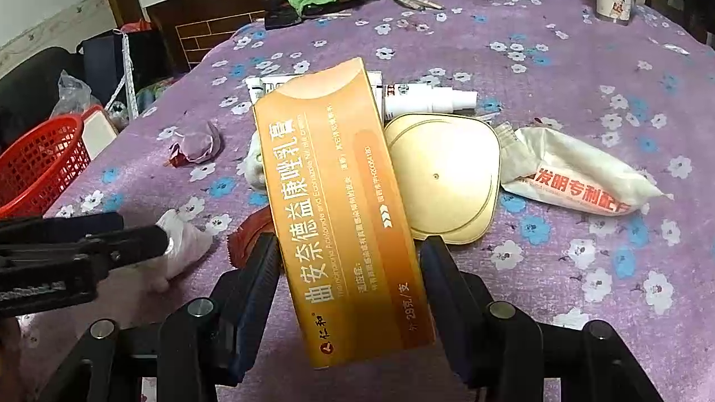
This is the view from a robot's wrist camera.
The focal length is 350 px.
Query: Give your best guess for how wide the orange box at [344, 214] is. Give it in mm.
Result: 45
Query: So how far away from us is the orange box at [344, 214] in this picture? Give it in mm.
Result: 114
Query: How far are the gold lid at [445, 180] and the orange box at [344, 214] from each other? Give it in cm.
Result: 7.0
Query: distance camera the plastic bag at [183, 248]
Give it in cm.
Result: 18.7
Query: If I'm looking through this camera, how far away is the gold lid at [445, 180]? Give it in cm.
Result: 16.4
